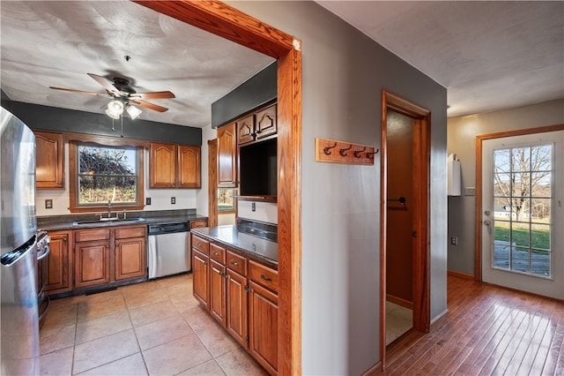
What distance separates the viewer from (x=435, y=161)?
2.65m

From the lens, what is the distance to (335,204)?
1661 mm

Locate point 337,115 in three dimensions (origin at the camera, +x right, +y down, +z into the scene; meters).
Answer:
(0.36, -0.48, 1.66)

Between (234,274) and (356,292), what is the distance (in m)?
1.02

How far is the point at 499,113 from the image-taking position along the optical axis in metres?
3.69

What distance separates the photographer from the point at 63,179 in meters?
3.66

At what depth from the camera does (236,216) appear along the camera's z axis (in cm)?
325

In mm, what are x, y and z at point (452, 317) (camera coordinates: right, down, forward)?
(1909, 1445, 2836)

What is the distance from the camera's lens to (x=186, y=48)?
6.77 feet

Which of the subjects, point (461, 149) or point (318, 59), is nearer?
point (318, 59)

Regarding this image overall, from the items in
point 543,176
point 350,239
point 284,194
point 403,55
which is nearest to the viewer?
point 284,194

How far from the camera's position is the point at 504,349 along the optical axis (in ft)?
7.41

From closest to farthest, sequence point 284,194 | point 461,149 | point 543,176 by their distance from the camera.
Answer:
point 284,194 < point 543,176 < point 461,149

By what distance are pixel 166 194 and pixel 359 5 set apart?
4.23 metres

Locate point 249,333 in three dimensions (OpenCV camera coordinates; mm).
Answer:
(-259, 1167, 2039)

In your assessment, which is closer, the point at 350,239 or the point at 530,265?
the point at 350,239

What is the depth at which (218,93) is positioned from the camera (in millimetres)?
3016

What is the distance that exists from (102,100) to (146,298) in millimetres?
2657

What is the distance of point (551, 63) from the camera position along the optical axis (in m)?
2.30

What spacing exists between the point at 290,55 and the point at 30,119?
3906 mm

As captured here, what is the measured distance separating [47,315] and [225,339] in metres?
2.20

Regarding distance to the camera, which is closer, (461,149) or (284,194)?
(284,194)

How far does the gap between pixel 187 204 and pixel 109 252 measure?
153 cm
